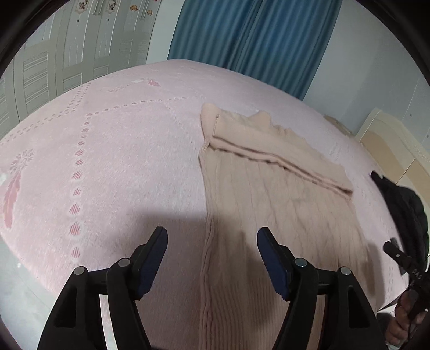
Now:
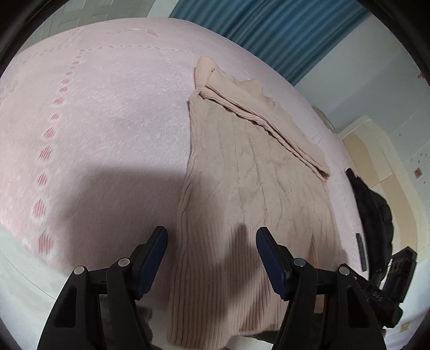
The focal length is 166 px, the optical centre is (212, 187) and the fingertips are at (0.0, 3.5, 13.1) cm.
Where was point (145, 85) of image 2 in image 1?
[155, 148]
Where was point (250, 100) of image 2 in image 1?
[260, 139]
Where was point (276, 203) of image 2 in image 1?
[296, 246]
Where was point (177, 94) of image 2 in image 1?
[187, 150]
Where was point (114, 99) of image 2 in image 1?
[128, 169]
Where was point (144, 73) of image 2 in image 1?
[152, 133]
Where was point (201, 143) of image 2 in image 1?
[216, 203]
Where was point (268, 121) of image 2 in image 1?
[282, 156]
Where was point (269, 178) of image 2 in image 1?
[289, 221]
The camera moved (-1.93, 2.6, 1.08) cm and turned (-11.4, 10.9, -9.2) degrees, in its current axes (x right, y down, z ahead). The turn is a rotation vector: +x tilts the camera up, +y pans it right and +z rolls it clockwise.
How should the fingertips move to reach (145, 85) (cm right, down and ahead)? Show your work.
In image 1: (155, 148)
Lens distortion: too large to triangulate
Depth by eye ≈ 19.3 cm
Right of the camera ≈ -9.6 cm
Down from the camera ≈ -14.7 cm
Offset = (right, down, depth) − fingertips = (-9.6, -14.7, 19.3) − (0.0, 3.5, 13.1) = (-9.6, -18.2, 6.2) cm
Between the fingers? no
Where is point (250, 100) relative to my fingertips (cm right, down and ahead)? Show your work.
In image 1: (260, 139)
Lens distortion: too large to triangulate
Depth by eye ≈ 28.8 cm
Right of the camera ≈ 7.6 cm
Down from the camera ≈ -16.9 cm
Offset = (right, down, depth) − fingertips = (7.6, -16.9, 28.8) − (0.0, 3.5, 13.1) = (7.6, -20.4, 15.7) cm
Between the fingers? no
